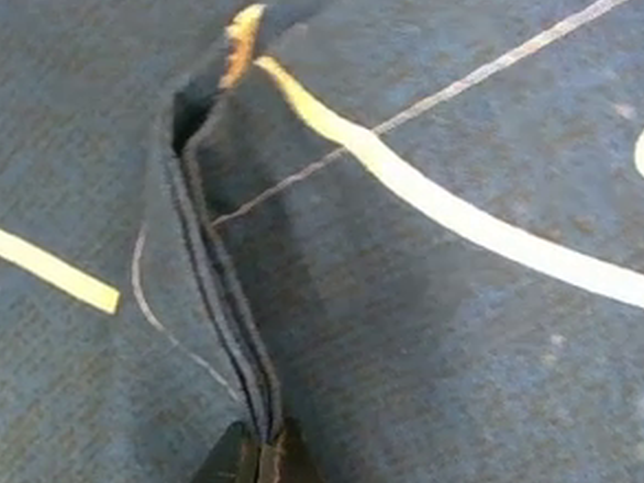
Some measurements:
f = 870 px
Input: Can you tell if the surface at <45, 418> is more than 6.8 centimetres away from the camera?
Options: No | Yes
Output: Yes
Input: depth of the surface at <603, 110>
Options: 23.5 centimetres | 13.0 centimetres | 7.2 centimetres
Output: 13.0 centimetres
Input: Find the distance between the surface at <306, 319> and the camera.
Options: 14.4 centimetres | 4.9 centimetres | 8.4 centimetres
Output: 14.4 centimetres
